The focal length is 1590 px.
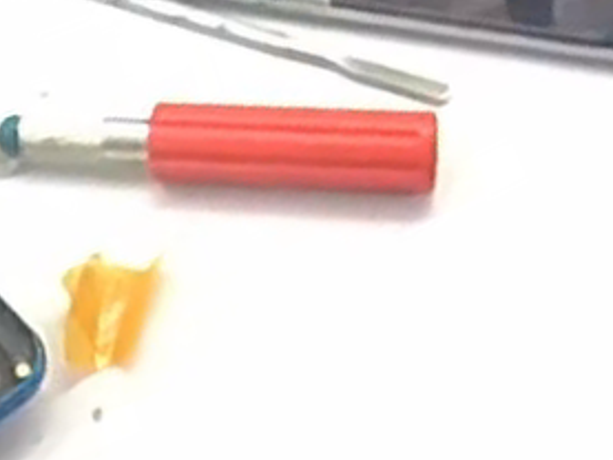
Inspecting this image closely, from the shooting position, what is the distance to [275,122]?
0.369m

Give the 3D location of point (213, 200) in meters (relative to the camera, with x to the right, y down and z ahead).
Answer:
(-0.022, -0.007, 0.375)

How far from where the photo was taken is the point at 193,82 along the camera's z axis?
1.297 ft

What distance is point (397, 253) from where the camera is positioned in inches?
14.56

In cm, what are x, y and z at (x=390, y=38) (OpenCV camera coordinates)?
(2.1, -4.9, 40.3)

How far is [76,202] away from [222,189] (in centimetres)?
3.5

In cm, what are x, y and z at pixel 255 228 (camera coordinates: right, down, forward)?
(-1.2, 0.0, 37.2)

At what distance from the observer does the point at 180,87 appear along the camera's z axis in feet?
1.296

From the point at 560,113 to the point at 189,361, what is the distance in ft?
0.369

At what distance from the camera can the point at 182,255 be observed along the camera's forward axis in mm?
366

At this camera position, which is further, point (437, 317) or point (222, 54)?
point (222, 54)

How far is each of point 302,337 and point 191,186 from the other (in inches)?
1.84

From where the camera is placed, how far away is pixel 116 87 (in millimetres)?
396

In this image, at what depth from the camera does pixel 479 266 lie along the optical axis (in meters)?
0.368

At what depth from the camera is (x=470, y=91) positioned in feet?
1.294

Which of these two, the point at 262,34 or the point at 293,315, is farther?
the point at 262,34

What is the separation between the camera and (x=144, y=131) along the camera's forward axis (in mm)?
369

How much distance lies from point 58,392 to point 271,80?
99 mm

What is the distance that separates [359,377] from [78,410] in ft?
0.201

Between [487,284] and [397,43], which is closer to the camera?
[487,284]

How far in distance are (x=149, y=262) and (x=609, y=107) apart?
0.121m
